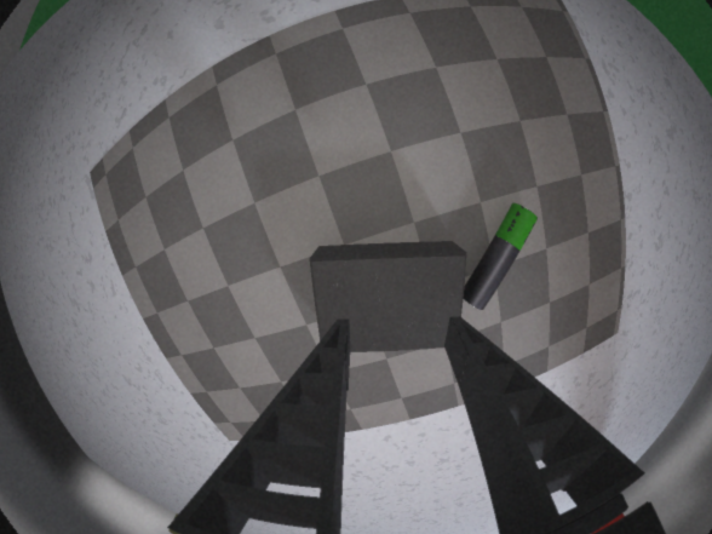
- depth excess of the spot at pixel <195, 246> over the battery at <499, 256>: 2.6 centimeters
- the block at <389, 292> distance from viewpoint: 13.4 centimeters
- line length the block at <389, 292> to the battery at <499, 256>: 6.7 centimeters
